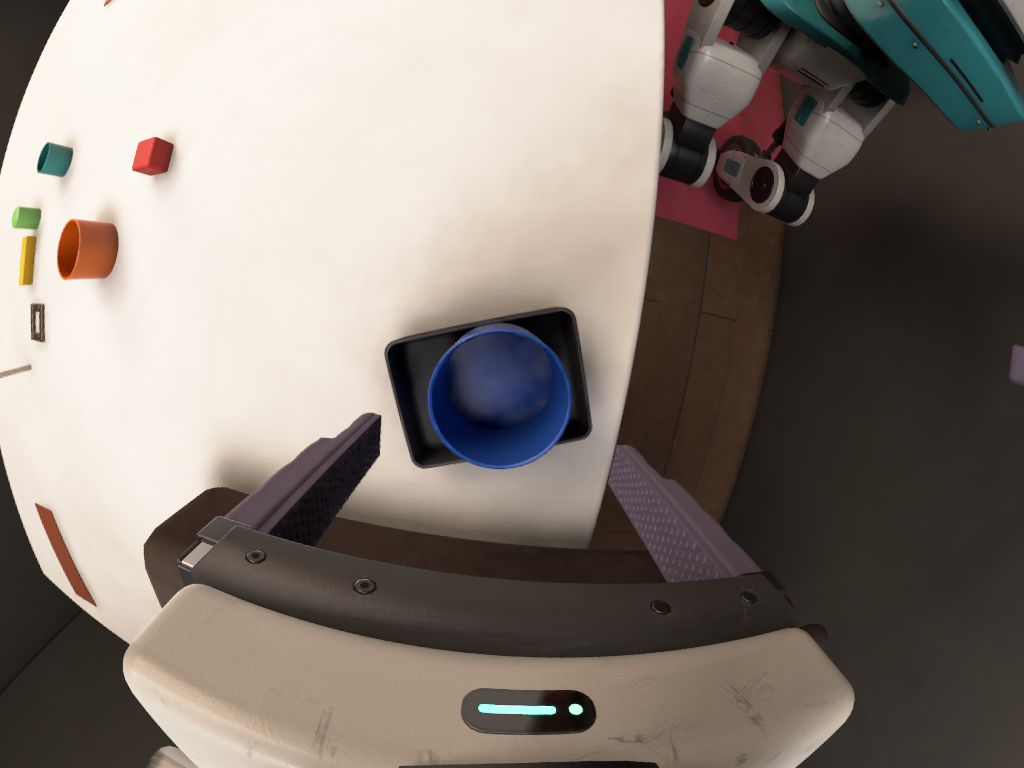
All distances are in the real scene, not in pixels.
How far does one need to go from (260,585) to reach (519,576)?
24.9 centimetres

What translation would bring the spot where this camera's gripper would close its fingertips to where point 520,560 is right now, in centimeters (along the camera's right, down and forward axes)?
(1.4, 10.7, 8.7)

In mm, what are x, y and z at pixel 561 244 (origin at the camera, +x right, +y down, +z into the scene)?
(40, -112, 295)

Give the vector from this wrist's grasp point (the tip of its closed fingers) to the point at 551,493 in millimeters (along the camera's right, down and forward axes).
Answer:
(43, 62, 133)

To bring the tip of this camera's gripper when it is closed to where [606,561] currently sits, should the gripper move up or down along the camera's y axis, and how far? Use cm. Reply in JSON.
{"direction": "down", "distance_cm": 11.6}

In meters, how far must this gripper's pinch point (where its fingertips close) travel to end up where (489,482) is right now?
0.139

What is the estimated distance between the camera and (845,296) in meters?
0.747

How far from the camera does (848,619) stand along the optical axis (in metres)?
0.546

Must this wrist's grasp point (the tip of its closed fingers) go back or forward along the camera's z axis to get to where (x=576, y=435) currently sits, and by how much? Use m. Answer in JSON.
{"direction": "forward", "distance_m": 0.085}

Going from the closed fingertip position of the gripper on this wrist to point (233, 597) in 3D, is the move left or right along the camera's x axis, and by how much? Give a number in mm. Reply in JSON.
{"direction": "left", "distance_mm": 42}

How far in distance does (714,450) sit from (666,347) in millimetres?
402

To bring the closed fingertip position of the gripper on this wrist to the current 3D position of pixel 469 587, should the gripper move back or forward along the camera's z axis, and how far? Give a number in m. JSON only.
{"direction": "back", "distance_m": 0.137}

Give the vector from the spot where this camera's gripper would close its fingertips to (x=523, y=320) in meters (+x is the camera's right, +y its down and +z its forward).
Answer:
(0.017, -0.086, 0.098)

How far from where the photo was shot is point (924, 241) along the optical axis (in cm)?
46.4

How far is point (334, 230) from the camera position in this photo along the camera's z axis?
0.931 ft

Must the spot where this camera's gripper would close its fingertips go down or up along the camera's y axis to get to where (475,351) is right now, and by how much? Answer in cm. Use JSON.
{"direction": "up", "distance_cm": 6.2}

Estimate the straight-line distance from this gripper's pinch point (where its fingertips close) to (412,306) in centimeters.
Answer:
15.5

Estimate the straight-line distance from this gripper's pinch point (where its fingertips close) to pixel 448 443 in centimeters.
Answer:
4.9

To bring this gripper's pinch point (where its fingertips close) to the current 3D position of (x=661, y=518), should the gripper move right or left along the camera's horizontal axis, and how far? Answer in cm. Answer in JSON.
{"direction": "right", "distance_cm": 6.7}

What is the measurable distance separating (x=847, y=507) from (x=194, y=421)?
1.244 m
